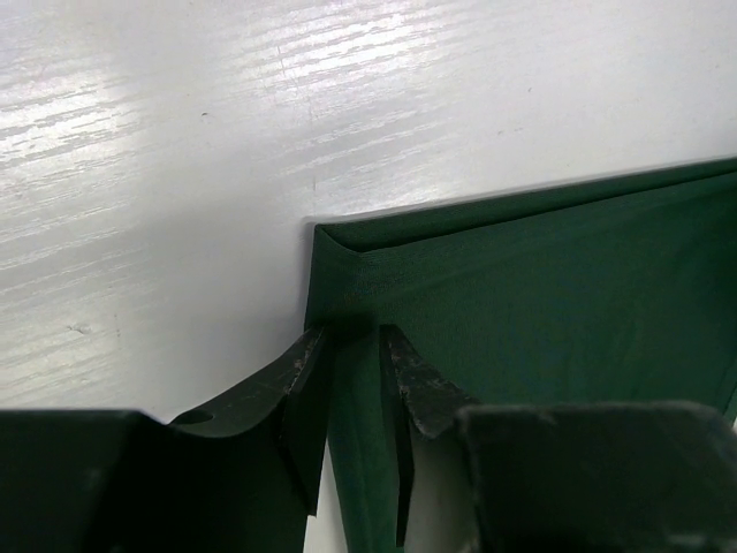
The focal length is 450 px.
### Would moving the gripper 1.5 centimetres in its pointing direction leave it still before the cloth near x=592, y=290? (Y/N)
Y

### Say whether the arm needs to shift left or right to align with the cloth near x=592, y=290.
right

